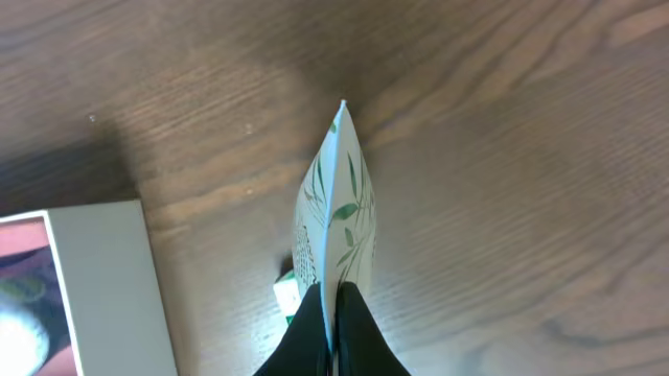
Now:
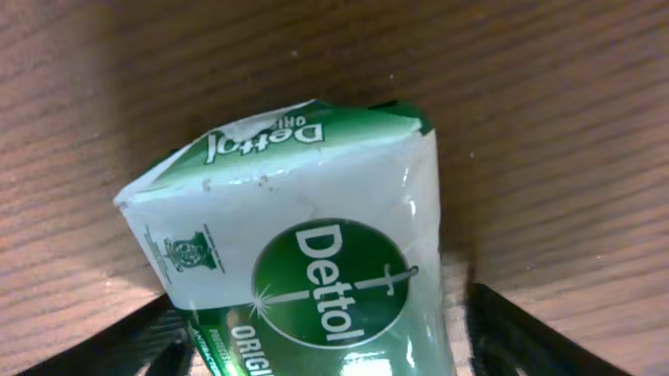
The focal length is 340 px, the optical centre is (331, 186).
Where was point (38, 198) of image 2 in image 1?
[238, 292]
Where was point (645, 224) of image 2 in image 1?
[430, 290]
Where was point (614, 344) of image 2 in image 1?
[442, 343]
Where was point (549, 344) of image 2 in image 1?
on the gripper
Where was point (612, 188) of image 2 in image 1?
[413, 278]
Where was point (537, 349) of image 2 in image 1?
on the gripper
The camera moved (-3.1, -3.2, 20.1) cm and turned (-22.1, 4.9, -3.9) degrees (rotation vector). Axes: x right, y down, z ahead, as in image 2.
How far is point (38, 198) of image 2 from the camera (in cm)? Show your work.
Match in image 1: (238, 292)
Lens distortion: small
Corrected for the turn = (238, 292) rotated by (22.1, -4.9, 3.9) degrees = (207, 151)
Disparity in x = 207 - 38 = 169 px
Pixels from centre = 207 - 331 = -124 px
Depth = (focal length * move right - pixels from centre * move ahead) / disparity = (340 * (-3.1) - (-124) * 20.1) / 169 = (-1054 - (-2492.4)) / 169 = 1438.4 / 169 = 8.5 cm
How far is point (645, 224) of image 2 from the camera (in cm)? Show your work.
Match in image 1: (430, 290)
Lens distortion: small
Corrected for the turn = (430, 290) rotated by (22.1, -4.9, 3.9) degrees = (393, 160)
Disparity in x = 393 - 645 = -252 px
Pixels from centre = 393 - 331 = 62 px
Depth = (focal length * move right - pixels from centre * move ahead) / disparity = (340 * (-3.1) - 62 * 20.1) / (-252) = (-1054 - 1246.2) / (-252) = -2300.2 / (-252) = 9.1 cm
